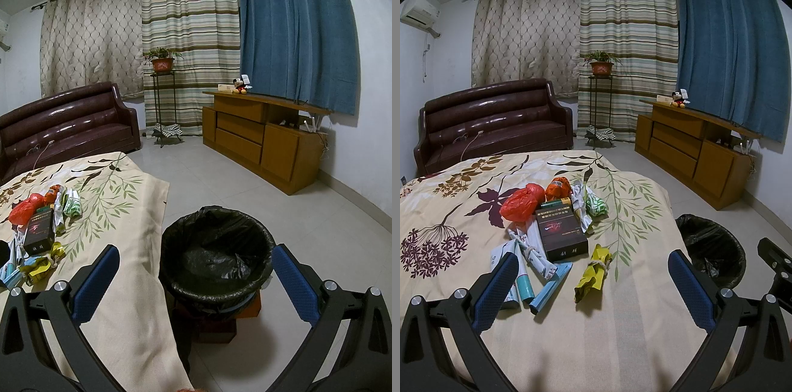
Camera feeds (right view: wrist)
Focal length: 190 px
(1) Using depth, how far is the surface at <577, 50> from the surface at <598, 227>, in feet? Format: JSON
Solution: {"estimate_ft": 9.4}
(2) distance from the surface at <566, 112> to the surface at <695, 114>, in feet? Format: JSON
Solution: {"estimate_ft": 4.7}
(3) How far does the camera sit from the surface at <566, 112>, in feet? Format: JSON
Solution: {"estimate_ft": 6.7}
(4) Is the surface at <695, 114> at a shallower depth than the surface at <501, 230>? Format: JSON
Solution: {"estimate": false}
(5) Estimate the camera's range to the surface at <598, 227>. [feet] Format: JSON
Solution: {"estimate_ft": 0.9}
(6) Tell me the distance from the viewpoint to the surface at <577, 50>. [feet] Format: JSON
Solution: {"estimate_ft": 6.9}
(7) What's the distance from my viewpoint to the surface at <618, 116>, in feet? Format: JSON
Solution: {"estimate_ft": 7.8}
